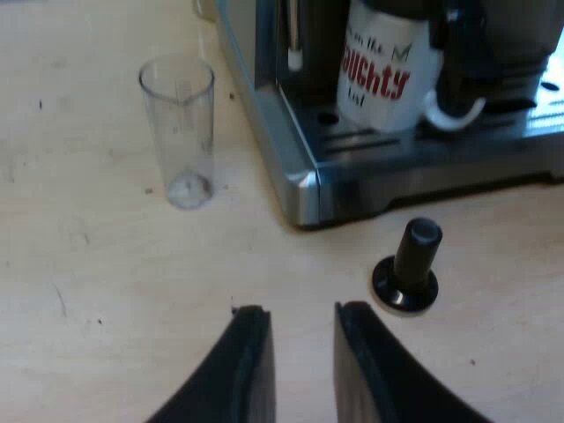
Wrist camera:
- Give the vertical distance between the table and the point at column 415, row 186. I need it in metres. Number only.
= 0.034
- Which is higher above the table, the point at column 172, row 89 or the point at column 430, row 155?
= point at column 172, row 89
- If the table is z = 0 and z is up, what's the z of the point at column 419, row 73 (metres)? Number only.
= 0.119
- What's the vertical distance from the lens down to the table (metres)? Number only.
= 0.339
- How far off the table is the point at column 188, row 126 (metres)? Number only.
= 0.091
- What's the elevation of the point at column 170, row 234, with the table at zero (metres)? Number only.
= 0.000
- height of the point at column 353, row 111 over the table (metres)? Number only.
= 0.069
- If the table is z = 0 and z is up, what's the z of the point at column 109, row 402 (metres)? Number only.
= 0.000
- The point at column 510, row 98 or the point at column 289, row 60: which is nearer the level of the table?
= point at column 510, row 98
